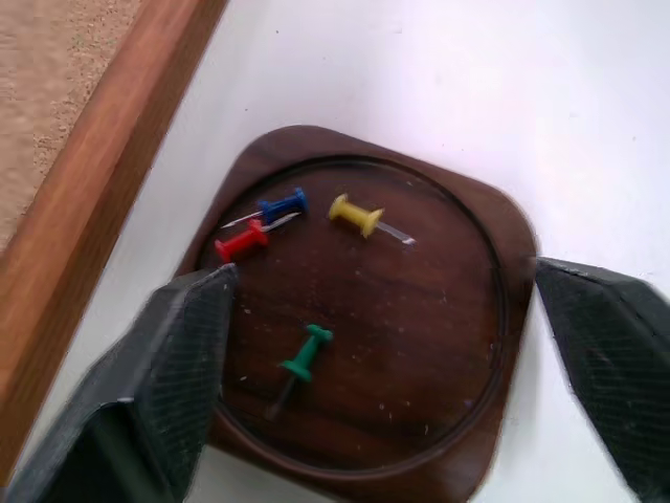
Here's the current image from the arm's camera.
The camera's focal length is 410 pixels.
Where along the depth axis is pixel (575, 227), counting from the camera?
A: 5.4 centimeters B: 8.4 centimeters C: 13.1 centimeters D: 20.4 centimeters
C

Find the depth of the dark brown tray at (420, 355).
A: 5.4 centimeters B: 10.9 centimeters C: 22.3 centimeters D: 2.6 centimeters
B

how far away is pixel (270, 219) from the camera in this shot
A: 20.3 centimeters B: 34.6 centimeters C: 11.9 centimeters D: 7.0 centimeters
C

Give an estimate of the distance between pixel (208, 220) and the dark brown tray at (420, 355).
A: 11.0 centimeters B: 17.1 centimeters C: 7.1 centimeters
C

Estimate the distance between the camera and pixel (295, 281).
A: 5.3 centimeters B: 11.4 centimeters C: 24.5 centimeters
B

How far does pixel (95, 30) lie from the point of view of this shot?
A: 22.1 centimeters B: 14.3 centimeters C: 9.2 centimeters
B

